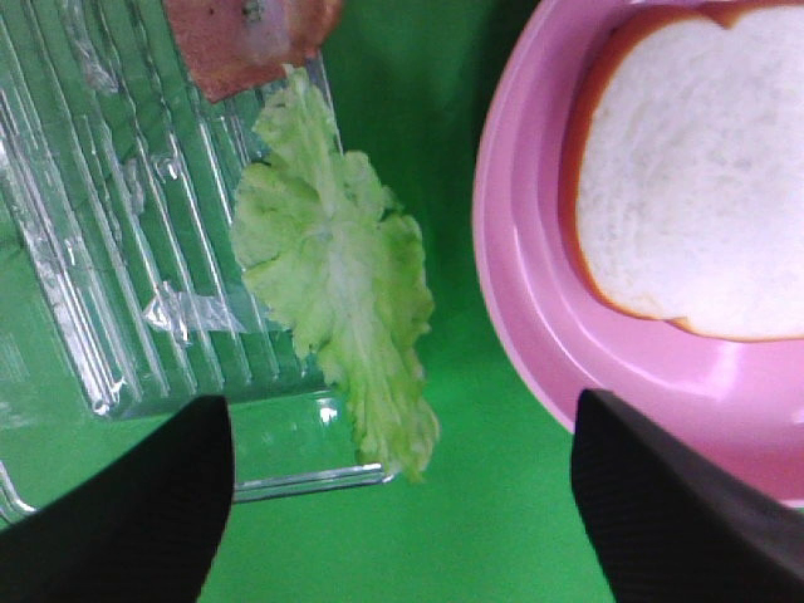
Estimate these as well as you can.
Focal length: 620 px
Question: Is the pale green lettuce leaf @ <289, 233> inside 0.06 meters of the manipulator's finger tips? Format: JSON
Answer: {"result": false}

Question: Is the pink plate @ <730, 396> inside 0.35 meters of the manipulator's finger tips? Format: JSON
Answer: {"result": true}

